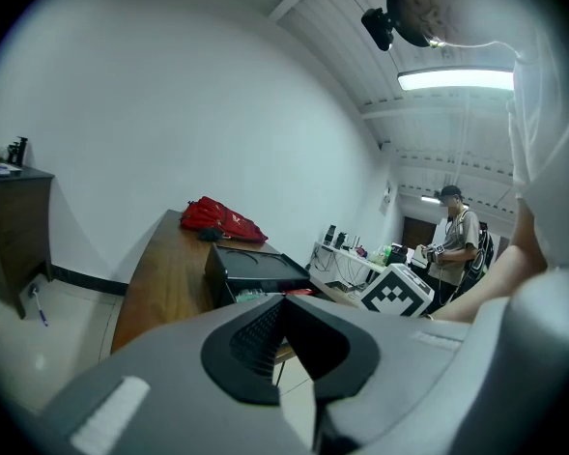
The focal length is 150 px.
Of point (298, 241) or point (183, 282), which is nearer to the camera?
point (183, 282)

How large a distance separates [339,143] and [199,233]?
1799 mm

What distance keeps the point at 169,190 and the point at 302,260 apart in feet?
4.94

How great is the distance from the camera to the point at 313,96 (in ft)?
3.88

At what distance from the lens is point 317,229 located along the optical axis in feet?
5.73

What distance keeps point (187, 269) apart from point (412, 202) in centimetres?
589.8

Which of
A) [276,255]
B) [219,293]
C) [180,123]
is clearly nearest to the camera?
[219,293]

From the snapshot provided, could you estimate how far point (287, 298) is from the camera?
99 millimetres

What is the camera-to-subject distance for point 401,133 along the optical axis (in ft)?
6.24

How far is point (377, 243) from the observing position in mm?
2820

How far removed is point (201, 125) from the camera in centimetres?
75.7

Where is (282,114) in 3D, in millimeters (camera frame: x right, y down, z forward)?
(-9, -970, 1067)

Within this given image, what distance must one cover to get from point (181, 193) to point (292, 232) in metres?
1.06

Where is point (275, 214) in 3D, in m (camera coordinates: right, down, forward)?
(-0.079, -0.115, 1.325)

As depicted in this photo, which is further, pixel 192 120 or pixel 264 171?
pixel 264 171

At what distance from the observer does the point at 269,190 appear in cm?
121.3

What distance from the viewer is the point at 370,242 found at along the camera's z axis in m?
2.52
